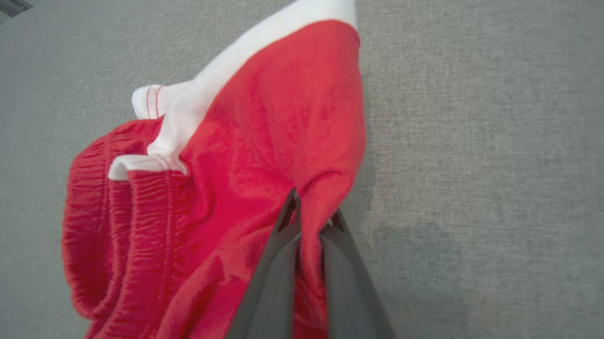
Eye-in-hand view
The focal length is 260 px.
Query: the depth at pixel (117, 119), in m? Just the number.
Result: 0.195
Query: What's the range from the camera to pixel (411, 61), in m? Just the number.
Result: 0.145
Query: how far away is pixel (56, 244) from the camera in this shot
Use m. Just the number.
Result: 0.187
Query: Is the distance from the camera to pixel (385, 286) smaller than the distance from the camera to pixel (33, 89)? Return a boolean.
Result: true
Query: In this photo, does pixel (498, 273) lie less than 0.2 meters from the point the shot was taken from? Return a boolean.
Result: true
